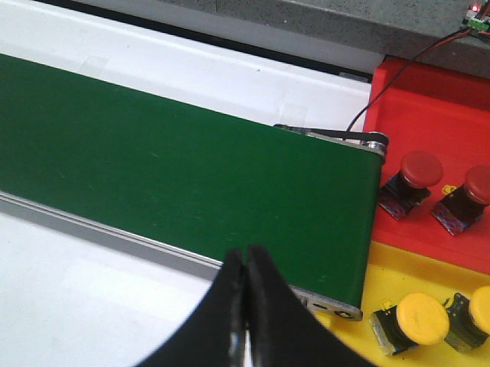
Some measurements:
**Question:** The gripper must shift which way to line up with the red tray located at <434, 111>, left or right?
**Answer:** For the red tray located at <434, 111>, it's right.

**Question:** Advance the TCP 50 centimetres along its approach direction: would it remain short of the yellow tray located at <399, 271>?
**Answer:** no

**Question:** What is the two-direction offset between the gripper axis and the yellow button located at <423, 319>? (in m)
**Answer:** Shift 0.129 metres to the right and 0.127 metres down.

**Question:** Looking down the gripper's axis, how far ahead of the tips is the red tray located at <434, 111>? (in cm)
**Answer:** About 38.0 centimetres along the axis.

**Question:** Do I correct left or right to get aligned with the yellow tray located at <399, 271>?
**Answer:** Pretty sure it's right.

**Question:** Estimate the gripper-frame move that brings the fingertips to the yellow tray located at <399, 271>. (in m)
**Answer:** In the gripper frame, the offset from the fingertips to the yellow tray located at <399, 271> is 0.149 metres to the right, 0.148 metres down and 0.218 metres forward.

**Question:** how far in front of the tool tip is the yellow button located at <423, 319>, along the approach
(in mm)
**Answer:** 128 millimetres.

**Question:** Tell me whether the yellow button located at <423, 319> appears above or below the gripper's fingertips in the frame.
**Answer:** In the frame, the yellow button located at <423, 319> is below the gripper's fingertips.

